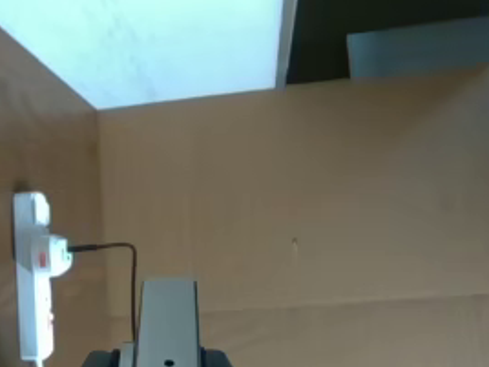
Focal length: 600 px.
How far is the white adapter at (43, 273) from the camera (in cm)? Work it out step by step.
True size: about 20.5 cm
Edges: (40, 195), (48, 357)
Size in the image = sqrt((48 - 40)^2 + (357 - 195)^2) = 162 px
Depth = focal length * true size / size in the image = 600 * 20.5 / 162 = 75.9 cm
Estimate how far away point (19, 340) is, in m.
0.72
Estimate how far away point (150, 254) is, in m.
1.13
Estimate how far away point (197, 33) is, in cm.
81.4
